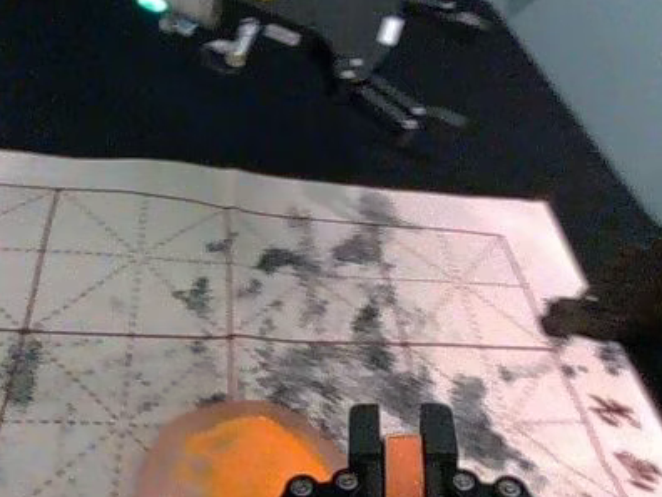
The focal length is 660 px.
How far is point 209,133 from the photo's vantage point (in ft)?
1.55

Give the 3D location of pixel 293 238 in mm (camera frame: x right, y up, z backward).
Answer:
(-23, 7, -417)

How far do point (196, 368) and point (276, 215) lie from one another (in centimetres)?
12.7

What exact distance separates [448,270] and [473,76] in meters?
0.29

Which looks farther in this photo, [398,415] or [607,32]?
[607,32]

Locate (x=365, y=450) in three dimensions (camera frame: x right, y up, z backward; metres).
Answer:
(0.008, -0.044, -0.146)

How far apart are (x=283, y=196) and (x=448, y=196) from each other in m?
0.13

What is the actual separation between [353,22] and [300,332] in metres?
0.17

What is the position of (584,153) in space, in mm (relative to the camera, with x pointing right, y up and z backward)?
(232, 87, -586)

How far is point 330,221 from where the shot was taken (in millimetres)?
437

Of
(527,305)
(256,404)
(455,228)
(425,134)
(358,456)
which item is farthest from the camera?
(425,134)

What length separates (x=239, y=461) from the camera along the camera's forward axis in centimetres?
29.0

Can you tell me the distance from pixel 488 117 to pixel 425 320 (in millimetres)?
269

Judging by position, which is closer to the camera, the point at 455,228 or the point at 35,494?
the point at 35,494

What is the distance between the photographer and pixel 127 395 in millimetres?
316

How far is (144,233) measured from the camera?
0.39m

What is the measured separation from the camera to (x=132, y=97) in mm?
479

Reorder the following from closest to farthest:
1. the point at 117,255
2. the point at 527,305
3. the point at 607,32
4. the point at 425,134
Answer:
the point at 117,255
the point at 527,305
the point at 425,134
the point at 607,32

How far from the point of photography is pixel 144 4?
362mm

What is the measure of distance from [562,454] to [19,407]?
10.49 inches

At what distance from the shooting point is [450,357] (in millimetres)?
378

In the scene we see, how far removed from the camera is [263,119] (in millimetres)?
500

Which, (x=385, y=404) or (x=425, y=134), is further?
(x=425, y=134)
